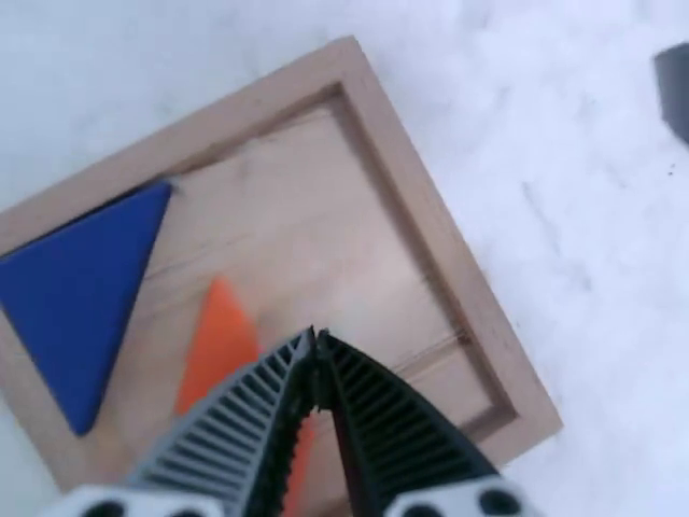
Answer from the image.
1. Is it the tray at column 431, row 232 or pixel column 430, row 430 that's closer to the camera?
Pixel column 430, row 430
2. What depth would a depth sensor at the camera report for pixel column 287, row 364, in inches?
Roughly 4.4 in
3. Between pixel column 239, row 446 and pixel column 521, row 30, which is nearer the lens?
Pixel column 239, row 446
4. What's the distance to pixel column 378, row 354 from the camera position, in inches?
Roughly 5.0 in
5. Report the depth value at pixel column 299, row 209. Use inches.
Roughly 4.9 in
